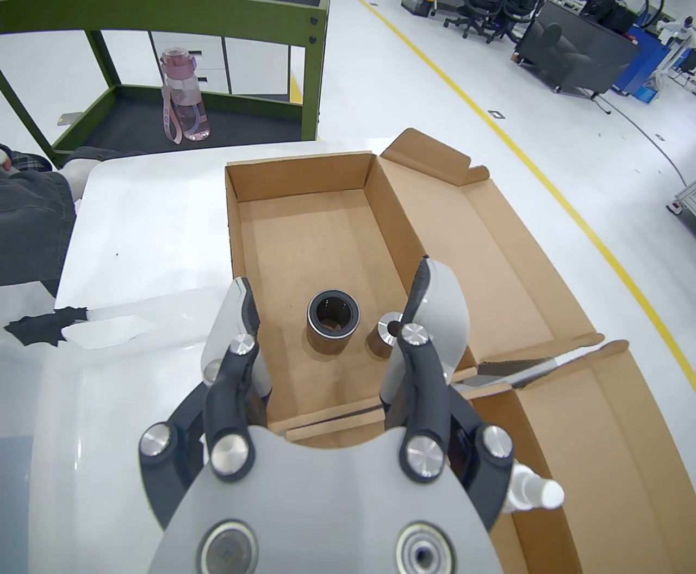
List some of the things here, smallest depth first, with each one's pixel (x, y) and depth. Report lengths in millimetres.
small metal cylinder: [381, 341], 270 mm
small metal cylinder: [333, 316], 284 mm
open brown cardboard box: [362, 224], 397 mm
pink water bottle: [183, 104], 656 mm
green metal cart: [124, 118], 738 mm
black office chair: [513, 12], 2579 mm

